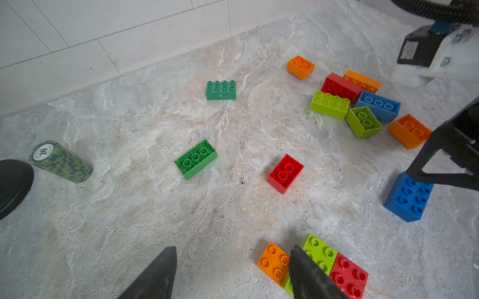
To line up with the lime-green brick at <365, 125>, the gripper must shift right.
To line up with the small orange brick at <273, 262>, the gripper must shift right.
To line up with the green brick likewise at <192, 162>, the gripper must shift left.
The gripper's vertical error to the small orange brick at <273, 262>, expressed in its own frame, is 4.1 inches down.
